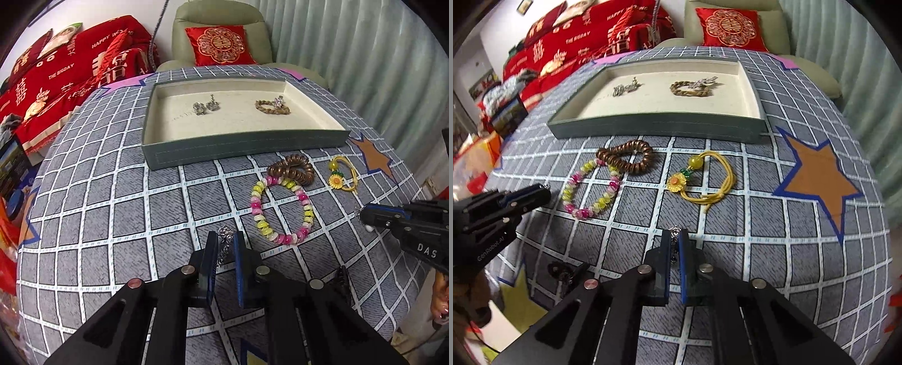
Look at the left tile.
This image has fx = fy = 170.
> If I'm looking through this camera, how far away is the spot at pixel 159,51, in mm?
1079 mm
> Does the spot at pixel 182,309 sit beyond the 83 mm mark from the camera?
no
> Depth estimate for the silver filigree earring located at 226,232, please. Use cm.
13.0 cm
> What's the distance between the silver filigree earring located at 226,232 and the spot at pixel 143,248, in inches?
2.8 in
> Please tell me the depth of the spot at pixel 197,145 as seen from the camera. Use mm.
165 mm
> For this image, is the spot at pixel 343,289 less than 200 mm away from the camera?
yes
